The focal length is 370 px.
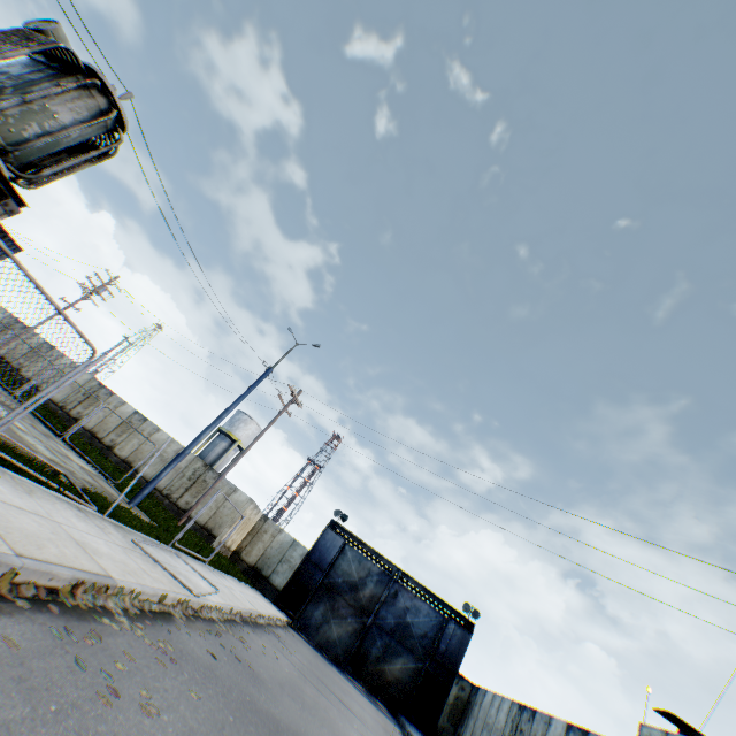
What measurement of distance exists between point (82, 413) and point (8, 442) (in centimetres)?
2187

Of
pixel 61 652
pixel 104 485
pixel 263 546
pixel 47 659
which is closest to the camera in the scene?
pixel 47 659

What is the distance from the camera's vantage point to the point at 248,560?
24156 millimetres

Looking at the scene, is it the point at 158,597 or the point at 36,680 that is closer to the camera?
the point at 36,680

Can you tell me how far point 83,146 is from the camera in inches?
377

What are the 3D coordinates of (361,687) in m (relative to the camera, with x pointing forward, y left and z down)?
(20.08, 0.35, 17.41)

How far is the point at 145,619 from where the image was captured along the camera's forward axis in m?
5.45

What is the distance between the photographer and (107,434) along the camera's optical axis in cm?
2523

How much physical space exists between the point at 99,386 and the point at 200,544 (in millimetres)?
17250

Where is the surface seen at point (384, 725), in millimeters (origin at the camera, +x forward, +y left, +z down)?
(13859, -628, 13448)

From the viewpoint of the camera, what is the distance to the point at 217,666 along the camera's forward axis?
5.97 m

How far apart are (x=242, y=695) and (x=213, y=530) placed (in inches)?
733

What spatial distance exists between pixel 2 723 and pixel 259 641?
389 inches

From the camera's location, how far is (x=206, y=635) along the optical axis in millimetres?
7043

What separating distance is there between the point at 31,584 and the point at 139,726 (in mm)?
1853

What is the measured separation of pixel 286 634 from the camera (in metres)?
16.4

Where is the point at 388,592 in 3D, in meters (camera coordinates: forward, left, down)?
(23.62, -1.29, 14.43)

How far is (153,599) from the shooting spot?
6289 millimetres

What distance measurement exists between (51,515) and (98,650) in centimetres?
291

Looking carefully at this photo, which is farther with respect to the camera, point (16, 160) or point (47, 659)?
point (16, 160)

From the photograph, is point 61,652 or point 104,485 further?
point 104,485

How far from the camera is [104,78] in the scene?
813 centimetres

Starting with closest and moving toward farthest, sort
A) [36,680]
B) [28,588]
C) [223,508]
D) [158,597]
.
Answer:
[36,680] → [28,588] → [158,597] → [223,508]
